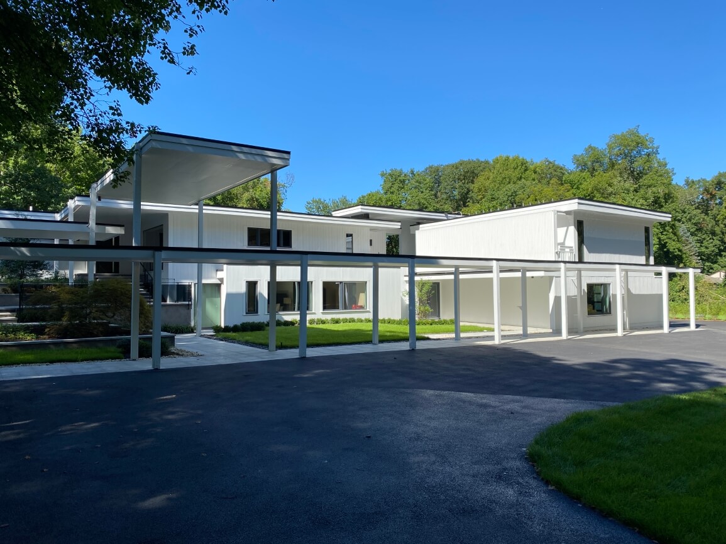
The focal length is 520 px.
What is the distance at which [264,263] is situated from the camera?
599 inches

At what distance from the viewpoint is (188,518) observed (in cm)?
409

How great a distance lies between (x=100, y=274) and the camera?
925 inches

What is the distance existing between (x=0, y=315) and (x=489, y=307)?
69.6ft

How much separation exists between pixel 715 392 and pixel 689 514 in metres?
5.87

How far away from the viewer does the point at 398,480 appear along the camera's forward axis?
16.3 feet

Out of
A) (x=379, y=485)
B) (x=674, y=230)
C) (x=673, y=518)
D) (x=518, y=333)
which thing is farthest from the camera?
(x=674, y=230)

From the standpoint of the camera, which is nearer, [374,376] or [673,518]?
[673,518]

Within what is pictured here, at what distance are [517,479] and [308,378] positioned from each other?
625 centimetres

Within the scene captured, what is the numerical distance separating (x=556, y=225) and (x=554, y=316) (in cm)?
405

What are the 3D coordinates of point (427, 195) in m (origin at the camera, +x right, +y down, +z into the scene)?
(6.94, -8.25, 55.78)

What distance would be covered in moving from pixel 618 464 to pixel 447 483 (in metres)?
1.77

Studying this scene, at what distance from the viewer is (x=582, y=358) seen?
13.9 metres

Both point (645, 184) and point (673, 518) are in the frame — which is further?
point (645, 184)

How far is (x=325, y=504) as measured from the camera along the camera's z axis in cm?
439

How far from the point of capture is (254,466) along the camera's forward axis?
535 centimetres

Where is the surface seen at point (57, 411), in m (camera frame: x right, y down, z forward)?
(-4.52, 2.07, 7.71)

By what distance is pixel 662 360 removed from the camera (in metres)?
13.4

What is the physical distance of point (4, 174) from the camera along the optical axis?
2741 centimetres

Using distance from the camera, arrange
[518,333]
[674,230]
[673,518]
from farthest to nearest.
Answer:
[674,230], [518,333], [673,518]

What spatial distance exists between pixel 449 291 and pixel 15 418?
81.3 feet

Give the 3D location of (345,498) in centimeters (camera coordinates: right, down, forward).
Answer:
(-15, 197, 453)

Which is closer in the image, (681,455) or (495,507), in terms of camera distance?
(495,507)
